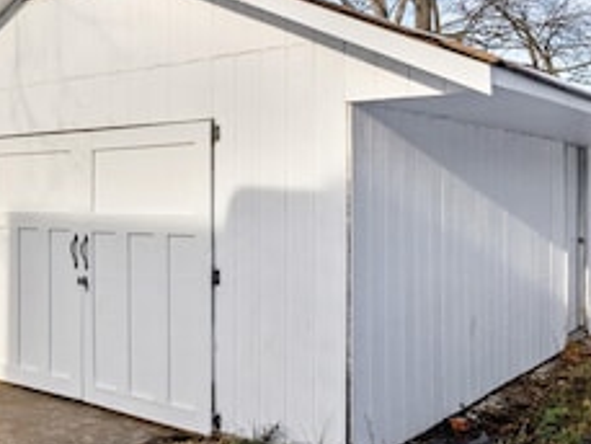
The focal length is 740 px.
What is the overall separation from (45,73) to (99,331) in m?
2.14

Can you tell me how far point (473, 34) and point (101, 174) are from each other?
9.66 metres

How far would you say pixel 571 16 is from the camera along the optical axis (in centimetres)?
1391

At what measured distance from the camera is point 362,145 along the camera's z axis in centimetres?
437

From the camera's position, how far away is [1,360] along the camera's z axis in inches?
253

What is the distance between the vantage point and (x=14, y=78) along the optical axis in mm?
6179

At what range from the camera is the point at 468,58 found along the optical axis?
374cm

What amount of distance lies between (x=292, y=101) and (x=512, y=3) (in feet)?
33.4

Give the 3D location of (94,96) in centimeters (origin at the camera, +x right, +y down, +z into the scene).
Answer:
(-156, -97, 559)

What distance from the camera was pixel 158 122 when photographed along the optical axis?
5.18 metres

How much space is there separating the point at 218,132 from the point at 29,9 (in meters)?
2.37

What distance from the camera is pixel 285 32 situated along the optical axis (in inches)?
178

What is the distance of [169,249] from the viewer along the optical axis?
5178 millimetres

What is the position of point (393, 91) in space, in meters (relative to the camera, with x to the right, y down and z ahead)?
(0.53, -0.73, 4.11)

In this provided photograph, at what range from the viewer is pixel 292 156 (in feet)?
14.8

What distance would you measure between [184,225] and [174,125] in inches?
27.7

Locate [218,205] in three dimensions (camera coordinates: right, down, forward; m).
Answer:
(-0.53, -0.12, 4.90)

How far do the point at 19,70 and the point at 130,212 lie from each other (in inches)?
71.2
